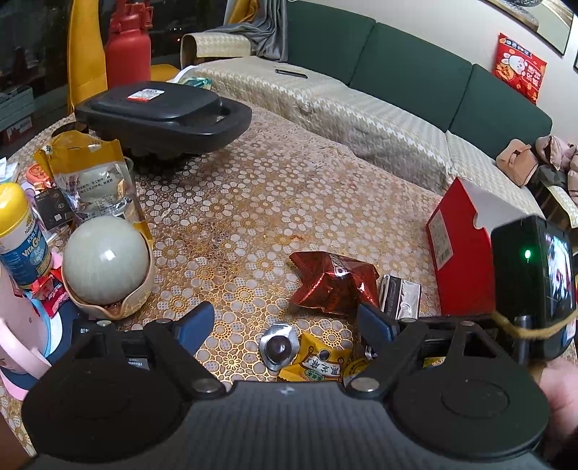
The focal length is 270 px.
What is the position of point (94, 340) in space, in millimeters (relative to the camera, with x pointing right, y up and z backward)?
(-67, -35, -73)

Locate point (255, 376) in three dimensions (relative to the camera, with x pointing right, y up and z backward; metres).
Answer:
(-0.027, -0.118, -0.214)

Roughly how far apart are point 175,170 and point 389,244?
1.114 ft

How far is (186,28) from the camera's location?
1329 millimetres

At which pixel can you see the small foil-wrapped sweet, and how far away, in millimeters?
(279,348), 227 millimeters

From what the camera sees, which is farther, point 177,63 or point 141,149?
point 177,63

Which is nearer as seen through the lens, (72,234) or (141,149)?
(72,234)

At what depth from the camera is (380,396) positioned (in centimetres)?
5.7

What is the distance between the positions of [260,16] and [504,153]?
1630 mm

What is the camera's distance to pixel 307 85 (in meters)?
1.10

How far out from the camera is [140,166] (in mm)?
376

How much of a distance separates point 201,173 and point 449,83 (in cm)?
148.9

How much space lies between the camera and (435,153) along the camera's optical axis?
2.877 ft

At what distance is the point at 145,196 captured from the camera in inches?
13.21

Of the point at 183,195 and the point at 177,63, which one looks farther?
the point at 177,63

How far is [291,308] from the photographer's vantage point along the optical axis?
0.27 metres

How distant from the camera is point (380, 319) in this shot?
0.11 m

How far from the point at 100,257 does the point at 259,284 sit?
0.16 metres
